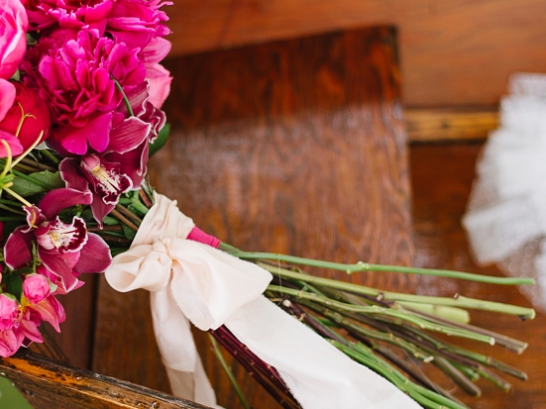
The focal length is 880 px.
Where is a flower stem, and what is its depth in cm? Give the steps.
Pixel: (375, 267)
Edges: (223, 247), (532, 283)
Size in the image = √((532 - 223)² + (283 - 247)²) = 311 px
Physical size ≈ 20.0 cm
Distance from the camera = focal length × physical size / size in the image = 880 × 20.0 / 311 = 56.6 cm
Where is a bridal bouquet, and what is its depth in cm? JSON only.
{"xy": [47, 208], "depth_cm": 47.5}
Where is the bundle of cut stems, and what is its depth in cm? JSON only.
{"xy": [376, 332], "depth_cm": 64.1}
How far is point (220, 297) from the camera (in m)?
0.539
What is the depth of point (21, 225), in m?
0.485
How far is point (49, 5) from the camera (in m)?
0.471
